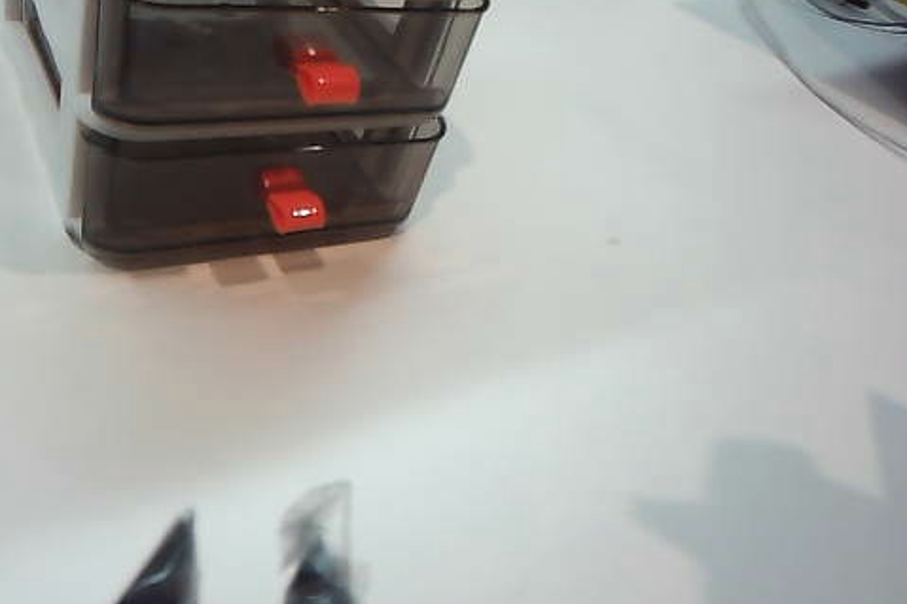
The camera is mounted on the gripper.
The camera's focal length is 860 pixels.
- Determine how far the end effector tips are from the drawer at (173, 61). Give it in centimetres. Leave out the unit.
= 18.1
